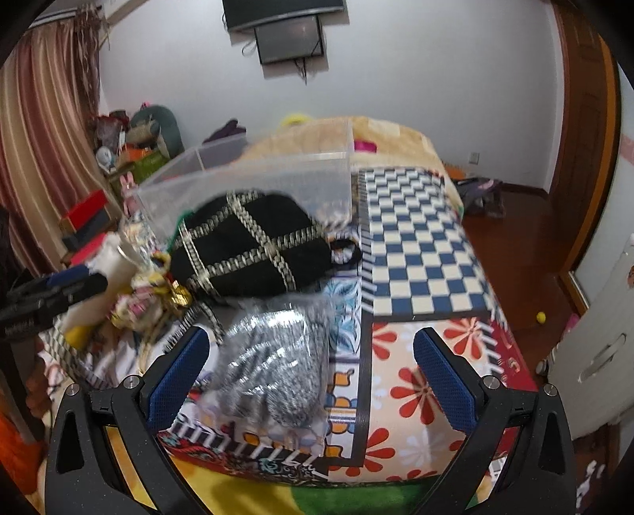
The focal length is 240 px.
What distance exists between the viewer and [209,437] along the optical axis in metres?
0.110

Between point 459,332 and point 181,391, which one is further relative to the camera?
point 459,332

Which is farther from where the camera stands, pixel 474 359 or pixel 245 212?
pixel 245 212

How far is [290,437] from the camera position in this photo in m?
0.106

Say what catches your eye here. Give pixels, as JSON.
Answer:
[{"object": "striped curtain", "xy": [43, 158]}, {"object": "clear bag", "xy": [273, 365]}]

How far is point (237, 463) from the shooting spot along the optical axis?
103mm

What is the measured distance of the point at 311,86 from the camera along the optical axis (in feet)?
4.133

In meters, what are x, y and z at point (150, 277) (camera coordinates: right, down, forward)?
(-0.126, 0.011, 0.164)

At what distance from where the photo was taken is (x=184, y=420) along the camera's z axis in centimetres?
11.6

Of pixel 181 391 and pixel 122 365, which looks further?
pixel 122 365

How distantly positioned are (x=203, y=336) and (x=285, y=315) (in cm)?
5.2

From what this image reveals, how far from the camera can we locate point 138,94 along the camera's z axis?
1243 mm

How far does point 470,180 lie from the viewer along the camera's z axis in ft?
3.843

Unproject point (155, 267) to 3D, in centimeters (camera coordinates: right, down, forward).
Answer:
(-12.8, 0.4, 17.3)

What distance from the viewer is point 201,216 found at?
181mm

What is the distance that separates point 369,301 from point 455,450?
11.6cm

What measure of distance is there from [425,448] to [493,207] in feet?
5.371

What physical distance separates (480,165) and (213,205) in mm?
1967
